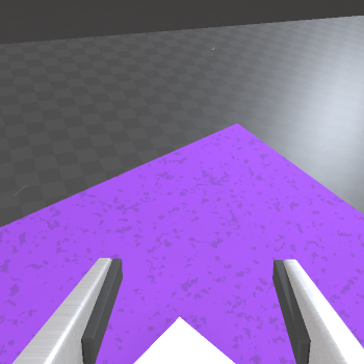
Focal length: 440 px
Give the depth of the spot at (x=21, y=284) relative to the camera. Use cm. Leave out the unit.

23.5

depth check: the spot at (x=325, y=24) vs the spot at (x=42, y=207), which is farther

spot at (x=325, y=24)

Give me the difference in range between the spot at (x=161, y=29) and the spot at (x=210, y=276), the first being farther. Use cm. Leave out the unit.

221.8

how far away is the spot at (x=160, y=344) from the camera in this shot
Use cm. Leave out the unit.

20.6

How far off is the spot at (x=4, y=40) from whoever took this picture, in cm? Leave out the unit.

220.5

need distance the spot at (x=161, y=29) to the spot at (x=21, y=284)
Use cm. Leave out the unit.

241.5

